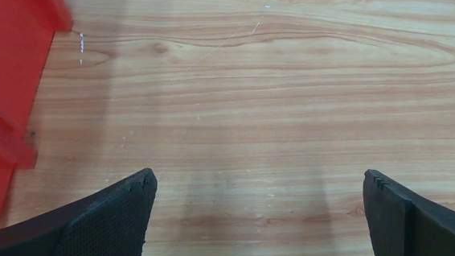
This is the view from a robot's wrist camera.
Laterally, the red bin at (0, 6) lies away from the gripper tips by 116 millimetres to the left.
Along where the gripper points, the separation between its tips and the red bin is 60 millimetres.
